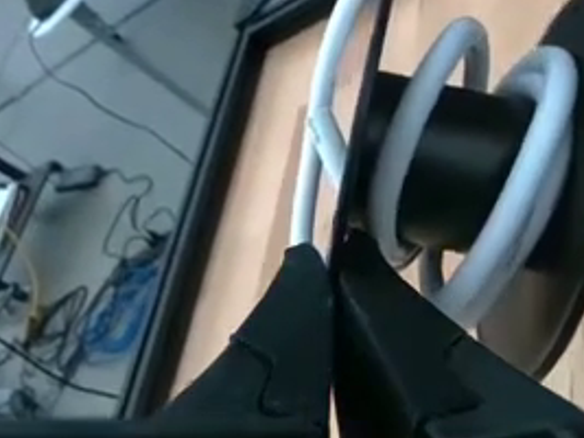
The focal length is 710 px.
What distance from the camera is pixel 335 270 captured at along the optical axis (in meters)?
0.095

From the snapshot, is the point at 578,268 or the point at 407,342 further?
the point at 578,268

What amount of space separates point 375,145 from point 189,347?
315 mm

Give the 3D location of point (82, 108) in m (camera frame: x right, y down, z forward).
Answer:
(-0.962, -0.507, 3.180)

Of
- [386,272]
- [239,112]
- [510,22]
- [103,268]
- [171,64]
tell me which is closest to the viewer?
[386,272]

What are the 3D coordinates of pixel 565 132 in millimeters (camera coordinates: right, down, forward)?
(41, -13, 106)

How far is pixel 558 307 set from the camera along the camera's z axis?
10.8 centimetres

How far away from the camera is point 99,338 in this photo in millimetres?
2027

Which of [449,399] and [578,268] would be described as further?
[578,268]

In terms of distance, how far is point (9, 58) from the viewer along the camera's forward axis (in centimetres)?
439.1

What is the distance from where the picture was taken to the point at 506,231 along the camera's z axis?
10.6 centimetres

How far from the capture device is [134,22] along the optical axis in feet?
10.659

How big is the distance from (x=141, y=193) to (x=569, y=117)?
7.468 ft

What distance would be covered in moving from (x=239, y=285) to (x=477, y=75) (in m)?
0.290

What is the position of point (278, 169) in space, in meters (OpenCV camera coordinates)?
(-0.008, -0.030, 0.429)

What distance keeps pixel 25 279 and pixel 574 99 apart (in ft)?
9.001

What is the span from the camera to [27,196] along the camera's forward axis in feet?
8.735

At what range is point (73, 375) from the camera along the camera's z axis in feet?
6.645

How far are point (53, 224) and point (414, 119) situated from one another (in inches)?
109.71

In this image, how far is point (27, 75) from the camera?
4.010 meters

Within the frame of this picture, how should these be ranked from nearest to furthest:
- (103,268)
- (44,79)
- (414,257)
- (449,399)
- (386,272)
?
(449,399), (386,272), (414,257), (103,268), (44,79)

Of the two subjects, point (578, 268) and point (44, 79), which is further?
point (44, 79)

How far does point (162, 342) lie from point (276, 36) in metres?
0.232
